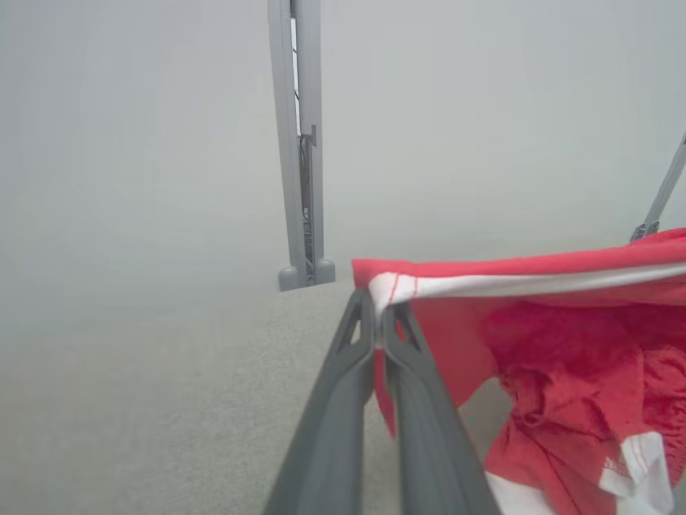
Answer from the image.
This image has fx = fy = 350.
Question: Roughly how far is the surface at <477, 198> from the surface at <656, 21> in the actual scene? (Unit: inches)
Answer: 21.7 in

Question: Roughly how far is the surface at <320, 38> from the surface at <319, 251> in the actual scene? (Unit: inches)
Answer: 14.5 in

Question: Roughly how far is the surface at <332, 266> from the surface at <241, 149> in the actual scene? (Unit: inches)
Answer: 11.2 in

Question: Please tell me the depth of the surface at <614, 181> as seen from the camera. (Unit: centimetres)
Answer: 87.1 cm

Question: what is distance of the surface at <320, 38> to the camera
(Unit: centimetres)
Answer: 56.1 cm

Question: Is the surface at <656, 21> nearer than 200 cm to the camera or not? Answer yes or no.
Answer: Yes

